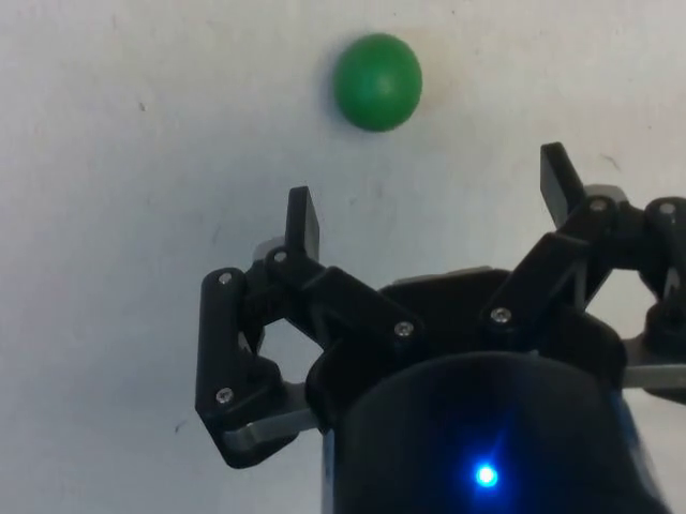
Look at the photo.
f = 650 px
Q1. If I'm looking through this camera, how far away is the spot at [456, 167]? [metres]
A1. About 0.367 m.

Q2. is the spot at [227, 221] further away than 0.17 m from cam
(yes/no)
A2. Yes.

Q3. please estimate depth for the spot at [97, 31]
[metres]
A3. About 0.313 m.

